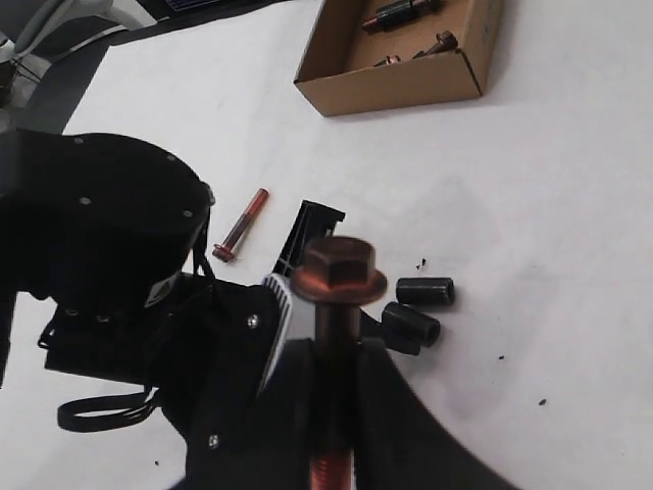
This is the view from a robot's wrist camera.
The distance between the lens and the point at (327, 198) is 40.0 cm.
The bolt @ (343, 277) has a depth from the camera of 8.9 cm.
Seen from the camera, the point at (387, 78) lies at a depth of 37.4 cm.
The distance between the lens and the point at (328, 82) is 39.6 cm.
The estimated distance from the bolt @ (343, 277) to the point at (492, 349) is 22.6 cm.
From the camera's viewpoint, the farther of the point at (596, 116) and the point at (343, 282) is the point at (596, 116).
The camera sees the point at (200, 19) at a depth of 64.4 cm.
Going straight from the point at (200, 19) to the point at (596, 116) covers 50.4 cm.
